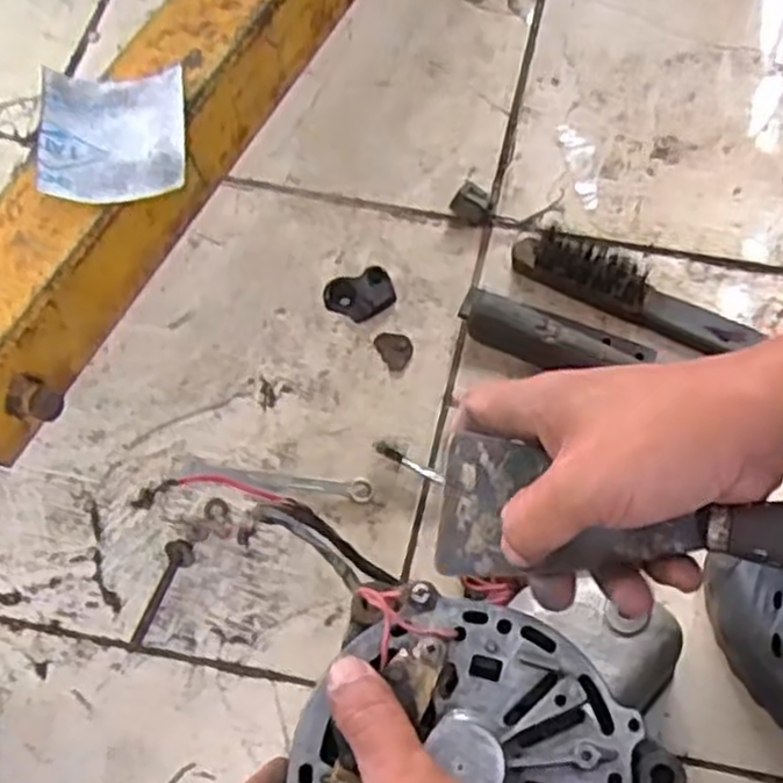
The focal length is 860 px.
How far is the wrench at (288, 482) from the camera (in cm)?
64.4
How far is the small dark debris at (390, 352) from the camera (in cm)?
69.4
